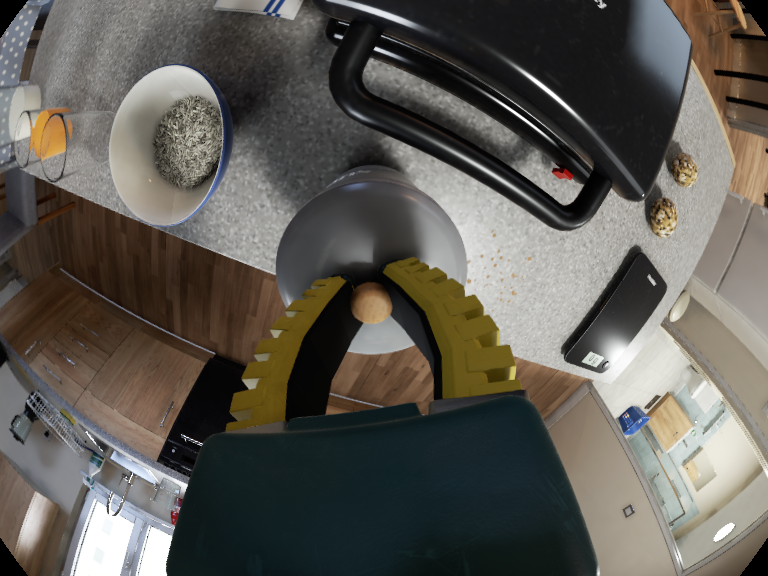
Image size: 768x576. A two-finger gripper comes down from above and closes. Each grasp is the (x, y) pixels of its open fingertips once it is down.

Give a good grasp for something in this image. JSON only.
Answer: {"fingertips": [[653, 239], [659, 191]]}

